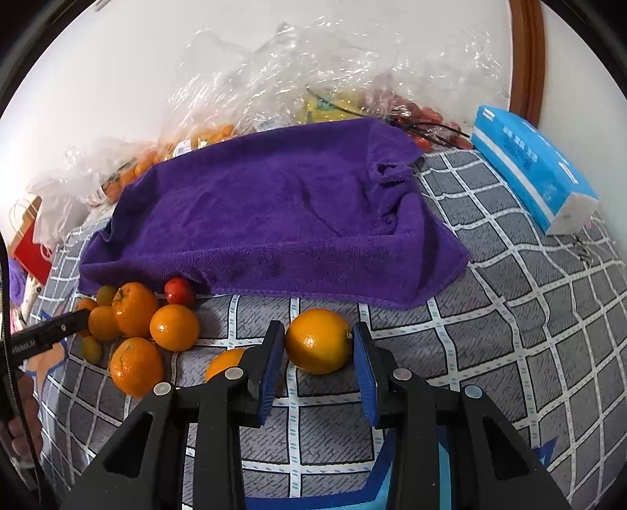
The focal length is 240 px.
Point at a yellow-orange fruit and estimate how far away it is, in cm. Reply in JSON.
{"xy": [317, 340], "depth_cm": 10.7}
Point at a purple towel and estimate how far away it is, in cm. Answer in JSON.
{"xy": [275, 204], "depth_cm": 21.3}
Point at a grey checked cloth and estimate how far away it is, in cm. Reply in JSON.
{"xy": [509, 314], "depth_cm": 10.7}
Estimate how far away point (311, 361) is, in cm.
10.7
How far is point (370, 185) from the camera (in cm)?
20.2
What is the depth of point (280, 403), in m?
0.11
